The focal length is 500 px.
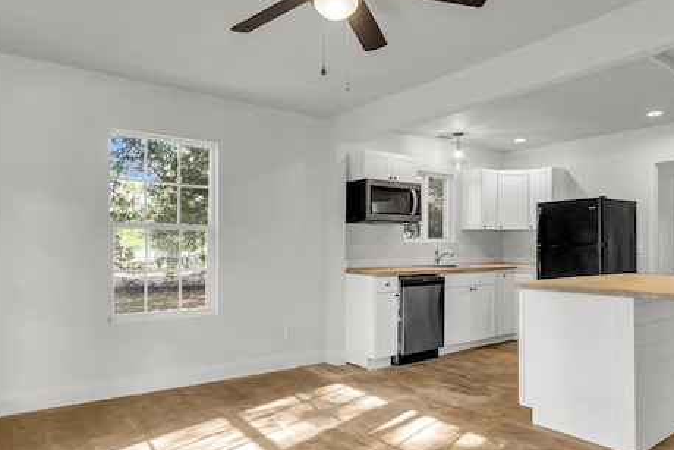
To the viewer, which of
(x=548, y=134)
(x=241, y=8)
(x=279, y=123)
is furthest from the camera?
(x=548, y=134)

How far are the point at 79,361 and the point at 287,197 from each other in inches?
88.3

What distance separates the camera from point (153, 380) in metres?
4.03

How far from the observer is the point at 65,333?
3671 mm

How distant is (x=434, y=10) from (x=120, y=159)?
8.84 feet

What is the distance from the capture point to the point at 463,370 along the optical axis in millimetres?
4692

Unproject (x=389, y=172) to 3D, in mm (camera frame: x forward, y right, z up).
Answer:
(5321, 559, 564)

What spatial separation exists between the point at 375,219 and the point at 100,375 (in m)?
2.82

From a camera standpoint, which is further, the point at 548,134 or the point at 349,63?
the point at 548,134

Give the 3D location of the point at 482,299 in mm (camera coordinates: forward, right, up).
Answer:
(5610, 1655, -849)

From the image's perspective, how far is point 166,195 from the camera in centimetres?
426

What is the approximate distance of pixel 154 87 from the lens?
4.13m

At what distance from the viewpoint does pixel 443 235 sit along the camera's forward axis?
21.0ft

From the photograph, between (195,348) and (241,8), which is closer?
(241,8)

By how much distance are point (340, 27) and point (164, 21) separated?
105 centimetres

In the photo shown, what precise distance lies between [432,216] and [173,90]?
3.51 metres

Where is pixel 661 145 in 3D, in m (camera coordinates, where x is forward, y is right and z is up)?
(5.49, 3.61, 0.88)

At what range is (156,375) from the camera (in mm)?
4045

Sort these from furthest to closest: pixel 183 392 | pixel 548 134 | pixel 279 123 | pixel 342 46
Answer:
pixel 548 134 > pixel 279 123 > pixel 183 392 > pixel 342 46

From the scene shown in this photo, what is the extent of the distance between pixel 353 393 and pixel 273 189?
6.58 feet

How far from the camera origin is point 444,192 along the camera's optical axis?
6.44 metres

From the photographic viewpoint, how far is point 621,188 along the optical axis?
581 centimetres
